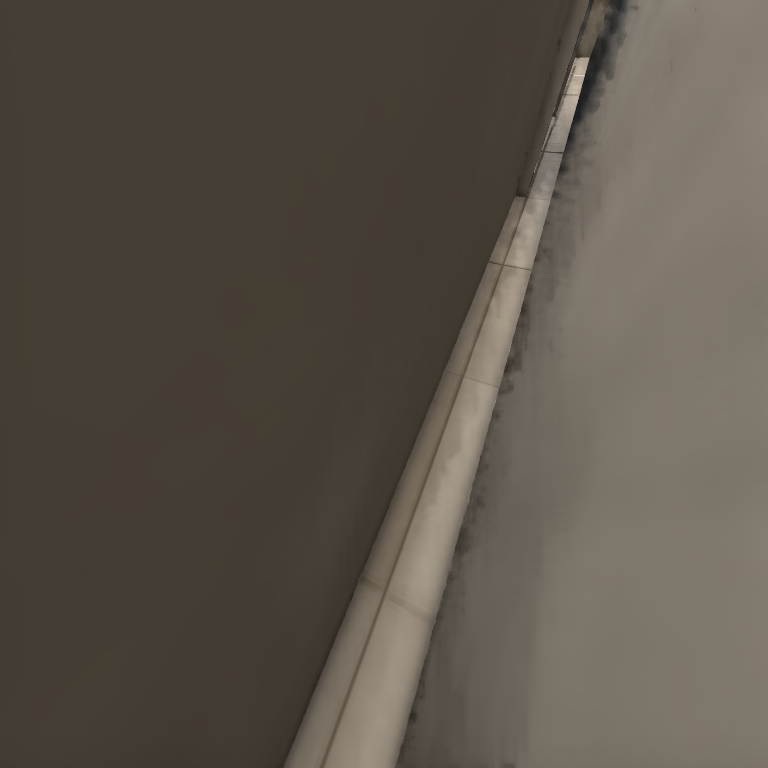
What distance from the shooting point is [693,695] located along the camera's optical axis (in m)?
0.061

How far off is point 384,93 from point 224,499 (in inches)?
6.29

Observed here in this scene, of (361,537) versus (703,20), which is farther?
(361,537)

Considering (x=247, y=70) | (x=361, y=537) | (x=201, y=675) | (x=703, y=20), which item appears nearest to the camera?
(x=247, y=70)

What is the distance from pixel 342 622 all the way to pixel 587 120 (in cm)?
122.7

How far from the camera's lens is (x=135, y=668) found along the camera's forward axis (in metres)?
0.082

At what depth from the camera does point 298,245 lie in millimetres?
88

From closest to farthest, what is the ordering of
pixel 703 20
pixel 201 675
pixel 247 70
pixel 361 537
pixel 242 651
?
pixel 247 70
pixel 201 675
pixel 242 651
pixel 703 20
pixel 361 537

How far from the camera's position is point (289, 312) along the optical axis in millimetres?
94

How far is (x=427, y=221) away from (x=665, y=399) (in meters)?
0.173

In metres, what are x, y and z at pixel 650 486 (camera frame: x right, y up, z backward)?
(0.090, -0.035, -0.093)

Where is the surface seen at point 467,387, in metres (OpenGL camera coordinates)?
(0.191, -0.008, -0.630)

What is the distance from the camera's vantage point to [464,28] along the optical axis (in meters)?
0.152

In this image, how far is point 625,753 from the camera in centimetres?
7.1

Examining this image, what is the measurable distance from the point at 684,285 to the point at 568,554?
0.125 meters

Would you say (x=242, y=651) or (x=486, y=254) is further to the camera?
(x=486, y=254)

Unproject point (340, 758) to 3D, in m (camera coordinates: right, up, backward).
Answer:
(-0.055, -0.477, -0.351)

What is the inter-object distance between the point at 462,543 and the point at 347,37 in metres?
0.495

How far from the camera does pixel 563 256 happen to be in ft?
1.292

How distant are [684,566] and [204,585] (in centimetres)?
14.8

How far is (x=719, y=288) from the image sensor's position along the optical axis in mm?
93

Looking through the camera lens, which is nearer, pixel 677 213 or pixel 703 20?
pixel 677 213

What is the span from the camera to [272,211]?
2.96 inches
